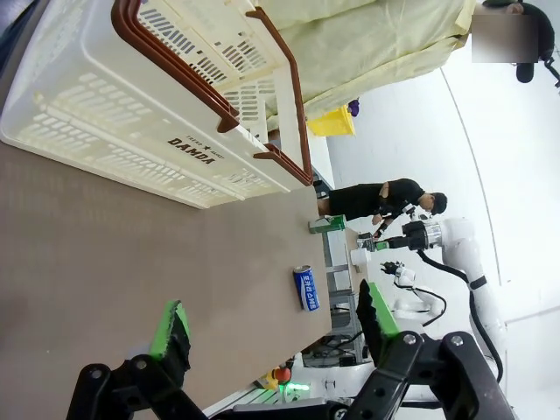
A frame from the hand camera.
Compare the depth of the small blue can at (306, 287) and the basket at (176, 115). Which is farther? -> small blue can
5.8 m — is the surface at (420, 134) closer than that to the camera? -> Yes
depth from camera for the surface at (469, 166)
In metres, please. Digits only. -> 4.00
How far off is the surface at (114, 70) from whoever took this picture, in metres? Digits only. -> 0.19
